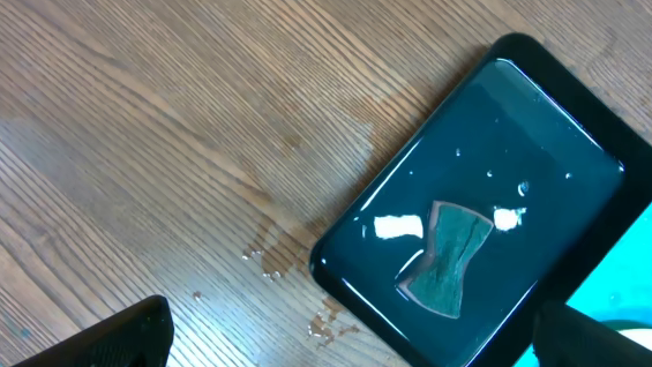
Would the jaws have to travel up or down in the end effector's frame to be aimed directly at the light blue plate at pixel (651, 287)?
You'd move down.

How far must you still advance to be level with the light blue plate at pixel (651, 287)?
7.7 inches from the fingertips.

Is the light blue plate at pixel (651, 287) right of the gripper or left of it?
Right!

